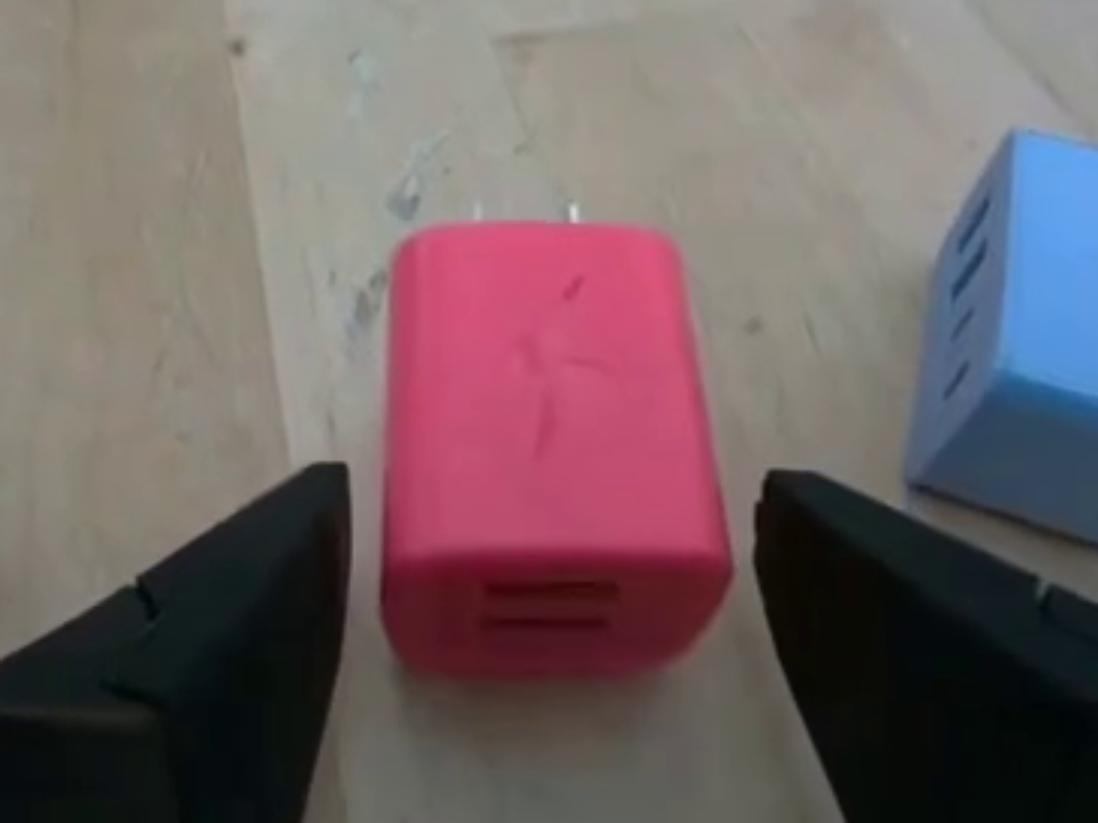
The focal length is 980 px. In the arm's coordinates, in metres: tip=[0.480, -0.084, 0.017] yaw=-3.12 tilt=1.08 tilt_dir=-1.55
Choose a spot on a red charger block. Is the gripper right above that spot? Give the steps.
Red charger block: pixel (553, 507)
Spot straight below the gripper: (548, 500)
Gap right in the image ≈ -0.002 m
Gap up in the image ≈ -0.014 m
Image right, in the arm's axes = (cos(yaw), sin(yaw)) = (cos(-3.12), sin(-3.12)) = (-1.000, -0.022)
Image up, in the arm's axes = (-sin(yaw), cos(yaw)) = (0.022, -1.000)
Move = gap right × image right + gap up × image up = -0.002 × (-1.000, -0.022) + (-0.014) × (0.022, -1.000) = (0.002, 0.014) m
Goal = tip + move = (0.480, -0.084) + (0.002, 0.014) = (0.482, -0.070) m
Length of the move = √(0.002² + 0.014²) = 0.014 m
Lined up (within 0.02 m)? 0.014 < 0.02, so yes
